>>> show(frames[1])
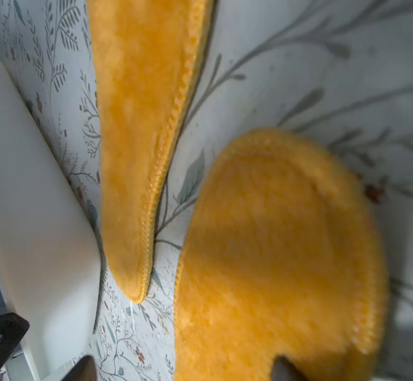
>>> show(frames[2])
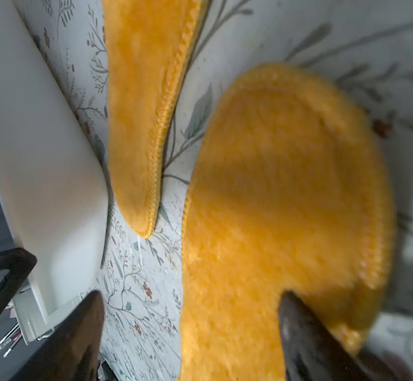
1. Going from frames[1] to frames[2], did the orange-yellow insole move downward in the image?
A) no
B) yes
A)
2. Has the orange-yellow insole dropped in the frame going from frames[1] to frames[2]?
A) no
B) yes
A)
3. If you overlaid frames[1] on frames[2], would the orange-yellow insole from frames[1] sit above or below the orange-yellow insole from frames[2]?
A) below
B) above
A)
